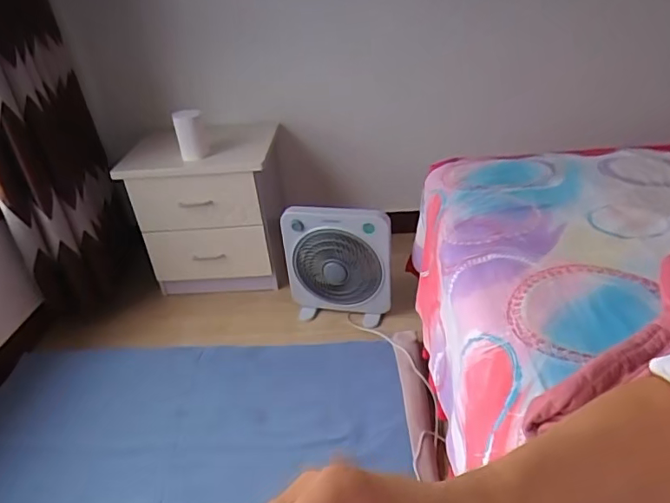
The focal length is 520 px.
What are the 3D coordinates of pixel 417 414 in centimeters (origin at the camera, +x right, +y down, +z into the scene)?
(20.2, 39.6, 126.0)

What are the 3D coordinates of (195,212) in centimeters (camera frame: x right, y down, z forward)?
(-47.9, -13.3, 178.0)

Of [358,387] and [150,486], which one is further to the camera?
[358,387]

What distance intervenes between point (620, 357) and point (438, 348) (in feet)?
1.75

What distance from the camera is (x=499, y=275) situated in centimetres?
99.3

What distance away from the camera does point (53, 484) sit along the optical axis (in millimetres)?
1206

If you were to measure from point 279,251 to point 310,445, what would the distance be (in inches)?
32.59

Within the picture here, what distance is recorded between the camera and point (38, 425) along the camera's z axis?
52.66 inches

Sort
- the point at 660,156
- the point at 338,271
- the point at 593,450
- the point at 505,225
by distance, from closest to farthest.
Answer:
the point at 593,450 → the point at 505,225 → the point at 660,156 → the point at 338,271

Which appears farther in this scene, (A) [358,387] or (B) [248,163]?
(B) [248,163]

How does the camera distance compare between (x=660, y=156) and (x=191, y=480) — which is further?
(x=660, y=156)

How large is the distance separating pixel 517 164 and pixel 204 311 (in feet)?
3.92

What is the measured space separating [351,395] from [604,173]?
2.760ft

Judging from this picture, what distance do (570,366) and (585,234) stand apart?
40.0 cm

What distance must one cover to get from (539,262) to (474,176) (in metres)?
0.45

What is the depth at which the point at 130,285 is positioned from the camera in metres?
1.92

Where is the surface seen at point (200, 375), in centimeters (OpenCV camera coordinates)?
(-36.5, 33.7, 140.0)

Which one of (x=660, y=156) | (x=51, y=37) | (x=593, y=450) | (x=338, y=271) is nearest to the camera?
(x=593, y=450)

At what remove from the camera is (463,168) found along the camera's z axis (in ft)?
4.74

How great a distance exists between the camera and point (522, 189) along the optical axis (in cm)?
125.5

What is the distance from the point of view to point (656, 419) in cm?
36.6

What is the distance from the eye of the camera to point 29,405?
4.596ft

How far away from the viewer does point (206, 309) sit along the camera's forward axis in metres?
1.92
